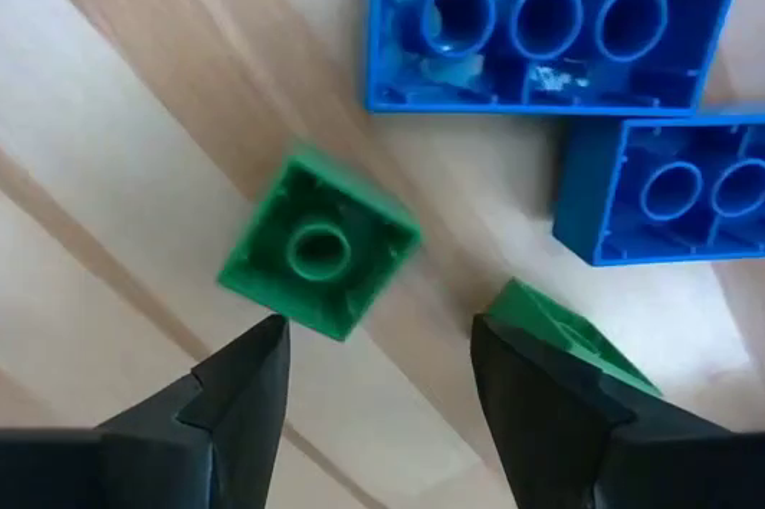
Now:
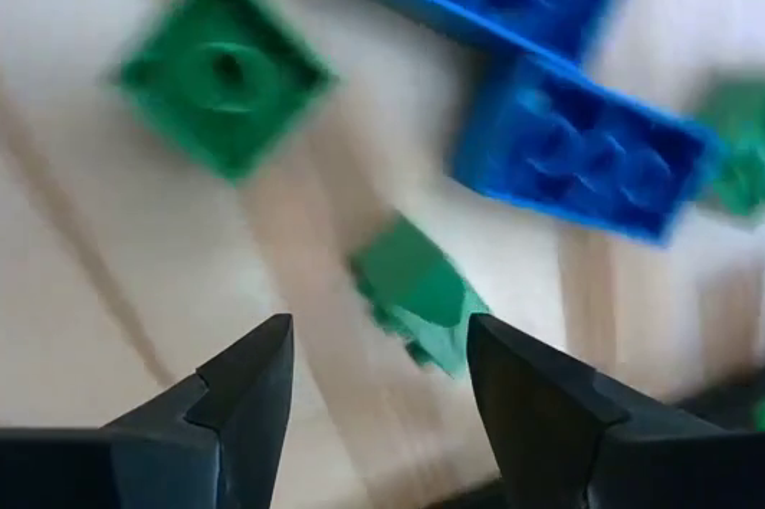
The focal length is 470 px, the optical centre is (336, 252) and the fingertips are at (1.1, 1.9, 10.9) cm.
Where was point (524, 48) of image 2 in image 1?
[620, 115]
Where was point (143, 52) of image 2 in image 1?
[240, 255]
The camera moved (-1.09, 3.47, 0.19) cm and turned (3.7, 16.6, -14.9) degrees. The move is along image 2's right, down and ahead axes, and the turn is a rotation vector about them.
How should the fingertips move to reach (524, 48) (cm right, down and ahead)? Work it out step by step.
Same point in image 1: (620, 115)
Lens distortion: small
With the camera's turn undone = (620, 115) rotated by (-3.7, -16.6, 14.9) degrees = (475, 212)
Shift in y = 212 - 48 = 164 px
Pixels from centre = 212 - 252 = -40 px
Depth = (focal length * move down - pixels from centre * move ahead) / shift = (470 * 3.47 - (-40) * 0.19) / 164 = (1630.9 - (-7.6)) / 164 = 1638.5 / 164 = 10.0 cm
Right of the camera = (x - centre x) * depth / focal length = (524 - 336) * 10.0 / 470 = 4.0 cm
Down from the camera = (y - centre y) * depth / focal length = (48 - 252) * 10.0 / 470 = -4.3 cm
Offset = (right, down, depth) - fingertips = (4.0, -4.3, 10.0) - (1.1, 1.9, 10.9) = (2.9, -6.2, -0.9) cm
Would closing now pinch that exact spot? no
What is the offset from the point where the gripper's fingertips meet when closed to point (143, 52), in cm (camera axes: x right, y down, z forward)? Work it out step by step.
Same point in image 1: (240, 255)
Lens distortion: small
With the camera's turn undone = (240, 255) rotated by (-3.7, -16.6, 14.9) degrees = (85, 241)
Shift in y = 241 - 52 = 189 px
Pixels from centre = 241 - 252 = -11 px
Depth = (focal length * move down - pixels from centre * move ahead) / shift = (470 * 3.47 - (-11) * 0.19) / 189 = (1630.9 - (-2.09)) / 189 = 1632.99 / 189 = 8.6 cm
Right of the camera = (x - centre x) * depth / focal length = (143 - 336) * 8.6 / 470 = -3.5 cm
Down from the camera = (y - centre y) * depth / focal length = (52 - 252) * 8.6 / 470 = -3.7 cm
Offset = (right, down, depth) - fingertips = (-3.5, -3.7, 8.6) - (1.1, 1.9, 10.9) = (-4.6, -5.6, -2.3) cm
Would closing now pinch that exact spot? no
